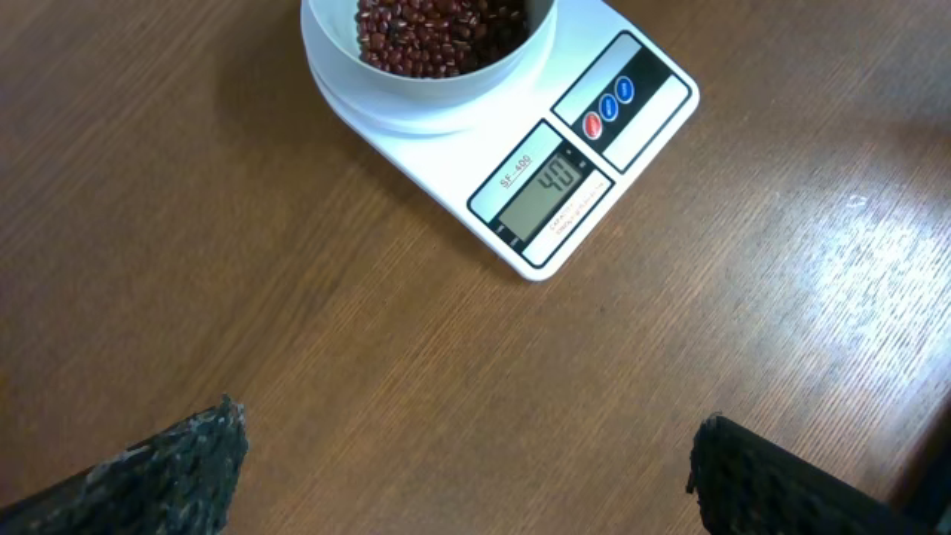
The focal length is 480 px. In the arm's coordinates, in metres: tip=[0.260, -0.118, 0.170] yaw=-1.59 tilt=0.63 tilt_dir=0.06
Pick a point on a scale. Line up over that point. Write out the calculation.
Scale: at (526, 156)
Going straight down, the gripper lands at: (491, 381)
Offset right in the picture ≈ 0.021 m
Offset up in the picture ≈ 0.125 m
Picture right, in the arm's axes = (cos(yaw), sin(yaw)) = (cos(-1.59), sin(-1.59)) = (-0.019, -1.000)
Picture up, in the arm's axes = (-sin(yaw), cos(yaw)) = (1.000, -0.019)
Move = offset right × picture right + offset up × picture up = 0.021 × (-0.019, -1.000) + 0.125 × (1.000, -0.019) = (0.125, -0.023) m
Goal = tip + move = (0.260, -0.118) + (0.125, -0.023) = (0.385, -0.141) m
Length of the move = √(0.125² + (-0.023)²) = 0.127 m
Lined up before the move (within 0.02 m)? 0.127 ≥ 0.02, so no
